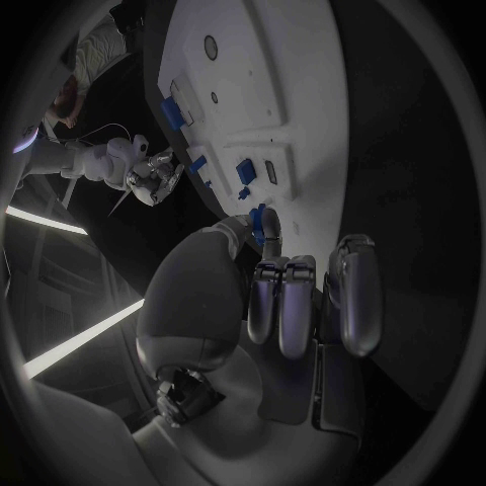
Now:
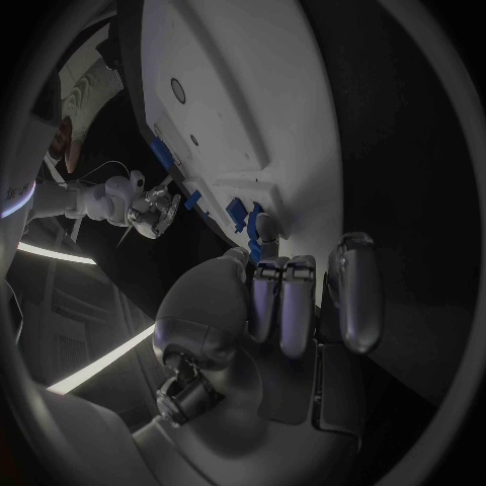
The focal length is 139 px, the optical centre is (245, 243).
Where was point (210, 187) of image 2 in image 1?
[217, 153]
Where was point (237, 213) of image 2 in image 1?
[246, 172]
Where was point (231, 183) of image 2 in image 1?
[244, 144]
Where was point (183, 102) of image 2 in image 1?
[213, 59]
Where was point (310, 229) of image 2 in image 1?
[317, 190]
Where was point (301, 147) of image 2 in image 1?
[318, 109]
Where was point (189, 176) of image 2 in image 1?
[196, 142]
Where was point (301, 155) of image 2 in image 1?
[318, 117]
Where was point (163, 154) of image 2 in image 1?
[173, 115]
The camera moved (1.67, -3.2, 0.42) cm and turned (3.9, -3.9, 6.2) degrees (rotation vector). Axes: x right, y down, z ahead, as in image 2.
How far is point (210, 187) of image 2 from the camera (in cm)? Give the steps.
Match in image 1: (217, 153)
Lens distortion: too large to triangulate
Depth ≈ 25.5 cm
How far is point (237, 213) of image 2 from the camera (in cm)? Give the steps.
Match in image 1: (246, 172)
Lens distortion: too large to triangulate
Depth ≈ 16.9 cm
